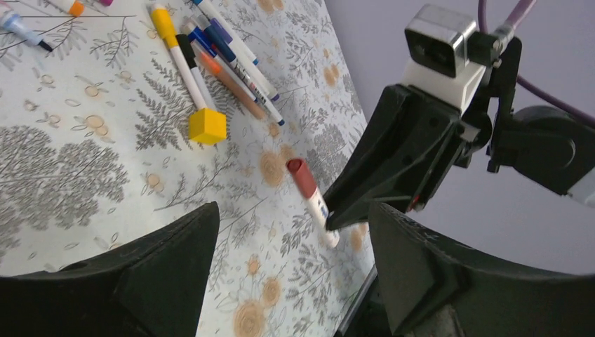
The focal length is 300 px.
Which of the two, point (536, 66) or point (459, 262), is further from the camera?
point (536, 66)

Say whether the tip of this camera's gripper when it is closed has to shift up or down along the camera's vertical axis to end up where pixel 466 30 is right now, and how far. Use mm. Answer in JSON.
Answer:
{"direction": "up", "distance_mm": 110}

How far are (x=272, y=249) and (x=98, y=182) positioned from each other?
7.44 inches

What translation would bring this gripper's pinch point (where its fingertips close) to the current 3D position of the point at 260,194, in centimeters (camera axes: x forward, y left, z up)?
(19.9, 4.2, -0.8)

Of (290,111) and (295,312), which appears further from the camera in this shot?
(290,111)

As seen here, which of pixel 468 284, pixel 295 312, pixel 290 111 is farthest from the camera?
pixel 290 111

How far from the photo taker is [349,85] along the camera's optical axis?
652 millimetres

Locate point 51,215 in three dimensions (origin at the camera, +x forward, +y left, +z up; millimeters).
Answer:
(189, 157, -28)

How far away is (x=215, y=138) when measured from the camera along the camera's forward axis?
11.38 inches

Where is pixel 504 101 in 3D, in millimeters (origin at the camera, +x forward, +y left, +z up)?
(268, -185, 63)

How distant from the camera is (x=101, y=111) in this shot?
8.96 inches

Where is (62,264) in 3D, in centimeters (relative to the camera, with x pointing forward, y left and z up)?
(18.8, 14.9, -5.8)

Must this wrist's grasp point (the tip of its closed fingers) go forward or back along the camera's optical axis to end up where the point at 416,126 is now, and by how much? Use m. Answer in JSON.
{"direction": "forward", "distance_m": 0.078}

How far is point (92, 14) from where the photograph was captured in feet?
0.786

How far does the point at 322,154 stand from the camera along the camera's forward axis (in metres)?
0.485

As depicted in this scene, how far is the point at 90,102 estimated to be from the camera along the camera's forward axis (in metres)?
0.223

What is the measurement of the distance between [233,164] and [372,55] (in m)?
0.470

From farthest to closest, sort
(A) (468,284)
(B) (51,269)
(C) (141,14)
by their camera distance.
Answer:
(C) (141,14) → (B) (51,269) → (A) (468,284)

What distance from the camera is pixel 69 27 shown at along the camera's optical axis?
0.733ft

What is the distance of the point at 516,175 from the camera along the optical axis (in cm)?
58.6

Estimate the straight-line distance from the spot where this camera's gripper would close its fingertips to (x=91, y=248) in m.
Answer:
0.152

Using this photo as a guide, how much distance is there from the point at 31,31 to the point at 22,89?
0.038m

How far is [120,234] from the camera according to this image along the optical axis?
219 mm

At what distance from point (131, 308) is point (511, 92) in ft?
1.041

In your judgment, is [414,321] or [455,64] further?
[455,64]

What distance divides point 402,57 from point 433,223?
37.7 cm

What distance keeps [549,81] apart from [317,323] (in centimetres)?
56.0
